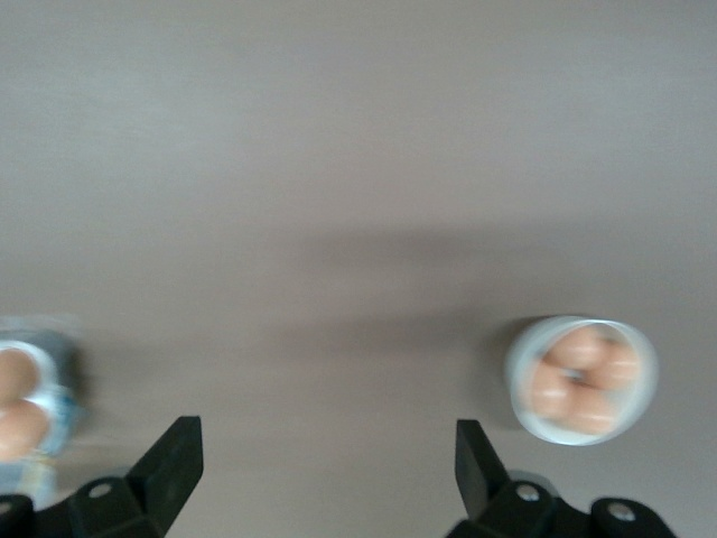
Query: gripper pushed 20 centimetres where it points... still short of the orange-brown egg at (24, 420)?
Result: No
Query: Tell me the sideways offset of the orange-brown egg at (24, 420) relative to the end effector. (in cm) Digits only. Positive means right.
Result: -24.2
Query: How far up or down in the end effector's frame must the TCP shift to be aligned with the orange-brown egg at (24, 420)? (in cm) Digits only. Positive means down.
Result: 7.1
